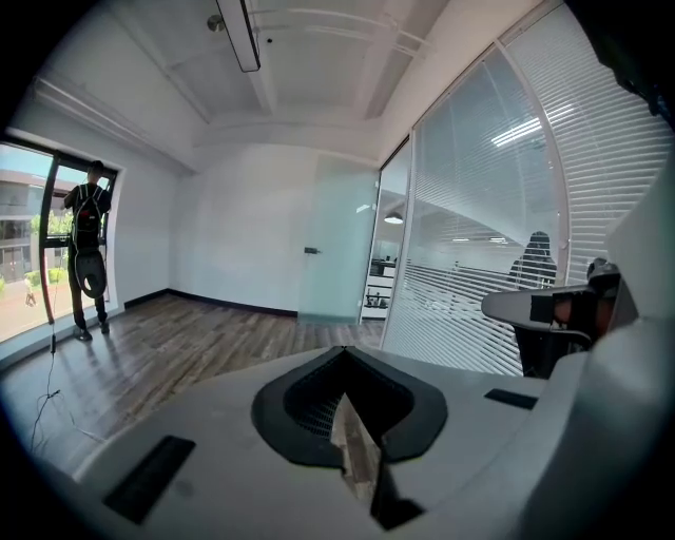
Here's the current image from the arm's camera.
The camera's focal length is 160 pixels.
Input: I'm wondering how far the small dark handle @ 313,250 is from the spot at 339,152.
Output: 1.54 metres
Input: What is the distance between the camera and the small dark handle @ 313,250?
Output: 2.04 metres
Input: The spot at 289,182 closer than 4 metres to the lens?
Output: Yes
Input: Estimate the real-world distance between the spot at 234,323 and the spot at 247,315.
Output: 0.26 metres
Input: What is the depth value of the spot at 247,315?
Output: 1.95 metres
